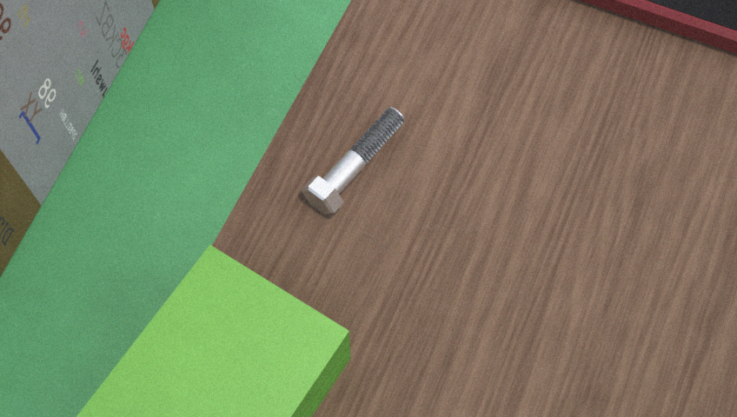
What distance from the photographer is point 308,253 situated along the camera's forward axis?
0.235 meters

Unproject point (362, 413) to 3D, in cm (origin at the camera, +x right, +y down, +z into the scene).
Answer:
(-0.1, 4.8, 21.7)

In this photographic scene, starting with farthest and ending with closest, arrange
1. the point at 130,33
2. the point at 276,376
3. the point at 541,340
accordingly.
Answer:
the point at 130,33 → the point at 541,340 → the point at 276,376

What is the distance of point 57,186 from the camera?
0.243 m

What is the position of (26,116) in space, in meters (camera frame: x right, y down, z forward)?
(-0.080, -0.021, 0.219)

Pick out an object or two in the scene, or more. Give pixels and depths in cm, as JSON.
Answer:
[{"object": "bolt", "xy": [351, 163], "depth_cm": 23.7}]

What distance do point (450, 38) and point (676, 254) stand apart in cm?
8.5

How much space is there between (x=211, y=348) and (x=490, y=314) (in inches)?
2.70

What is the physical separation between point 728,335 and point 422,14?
118mm

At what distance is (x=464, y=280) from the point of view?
9.11 inches

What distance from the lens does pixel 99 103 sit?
0.252 metres

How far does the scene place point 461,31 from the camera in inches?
10.37

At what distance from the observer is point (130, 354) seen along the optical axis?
20.1cm

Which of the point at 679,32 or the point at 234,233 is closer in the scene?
the point at 234,233

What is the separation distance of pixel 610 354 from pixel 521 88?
0.251ft

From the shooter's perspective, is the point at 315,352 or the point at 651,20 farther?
the point at 651,20

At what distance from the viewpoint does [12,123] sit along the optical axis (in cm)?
21.4

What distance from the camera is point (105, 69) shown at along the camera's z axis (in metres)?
0.249
